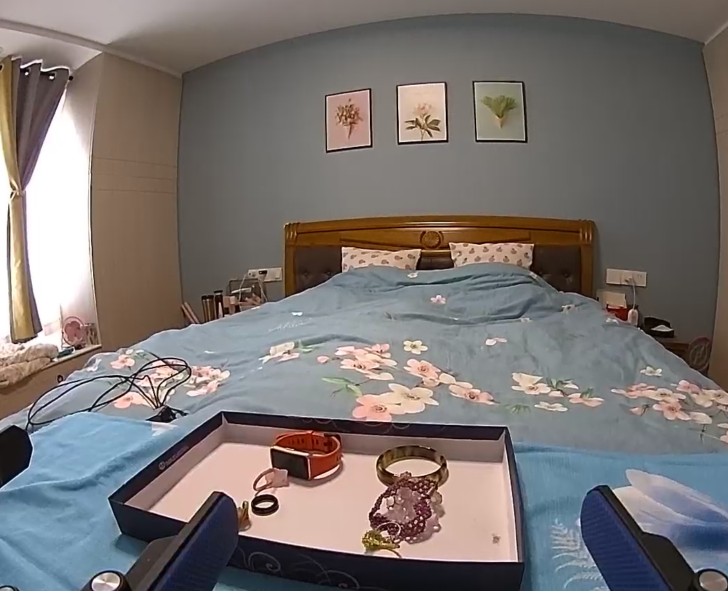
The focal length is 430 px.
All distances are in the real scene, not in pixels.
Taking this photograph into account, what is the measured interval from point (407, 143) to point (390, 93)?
1.167ft

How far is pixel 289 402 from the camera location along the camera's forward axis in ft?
2.156

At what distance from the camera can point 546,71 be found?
211.6 centimetres

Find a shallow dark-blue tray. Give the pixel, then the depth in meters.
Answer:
(378,573), 0.202 meters

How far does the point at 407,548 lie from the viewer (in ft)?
0.804

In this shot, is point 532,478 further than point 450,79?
No

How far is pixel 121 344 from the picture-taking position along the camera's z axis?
2432mm

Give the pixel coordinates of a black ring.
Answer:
(266, 505)

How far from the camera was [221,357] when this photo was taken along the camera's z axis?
1156mm

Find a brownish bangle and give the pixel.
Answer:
(412,464)

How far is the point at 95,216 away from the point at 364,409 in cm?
240.8

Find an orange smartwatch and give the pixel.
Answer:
(309, 454)

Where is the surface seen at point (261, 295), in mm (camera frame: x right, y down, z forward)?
(-681, -14, 2769)

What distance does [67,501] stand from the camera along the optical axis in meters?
0.289

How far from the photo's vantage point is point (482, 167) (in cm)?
230.7

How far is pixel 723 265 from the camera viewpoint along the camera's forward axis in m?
1.848

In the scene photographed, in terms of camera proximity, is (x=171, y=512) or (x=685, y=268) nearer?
(x=171, y=512)

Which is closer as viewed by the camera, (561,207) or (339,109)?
(561,207)

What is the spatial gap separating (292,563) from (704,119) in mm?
2950

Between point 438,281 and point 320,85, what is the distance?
1.548 m

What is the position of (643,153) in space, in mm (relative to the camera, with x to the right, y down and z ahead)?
(1574, -923, 2000)
